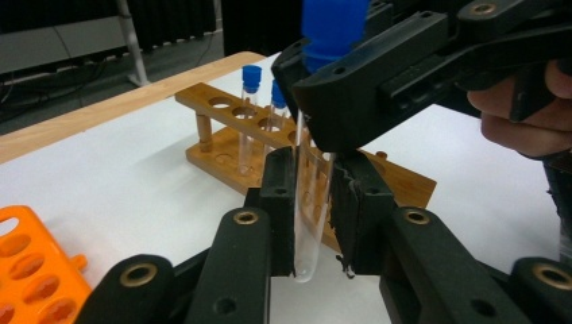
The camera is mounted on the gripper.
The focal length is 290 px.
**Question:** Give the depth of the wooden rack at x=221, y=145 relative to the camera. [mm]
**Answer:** 338 mm

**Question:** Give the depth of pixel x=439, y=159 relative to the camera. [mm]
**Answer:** 368 mm

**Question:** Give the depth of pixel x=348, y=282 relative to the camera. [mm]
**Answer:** 236 mm

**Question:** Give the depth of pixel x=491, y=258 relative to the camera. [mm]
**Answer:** 261 mm

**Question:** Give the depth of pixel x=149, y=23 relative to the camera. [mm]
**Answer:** 2102 mm

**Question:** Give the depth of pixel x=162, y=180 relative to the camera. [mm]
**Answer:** 311 mm

